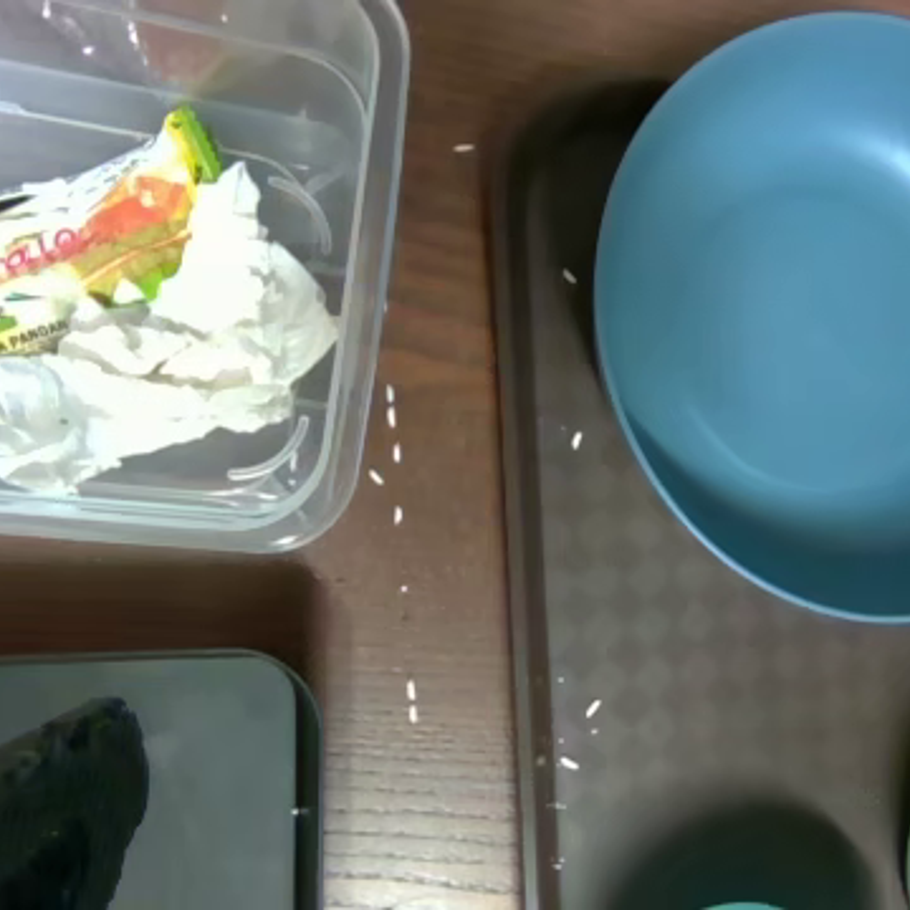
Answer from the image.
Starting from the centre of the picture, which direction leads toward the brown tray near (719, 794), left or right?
Right

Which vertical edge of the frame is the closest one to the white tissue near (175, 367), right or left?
Left

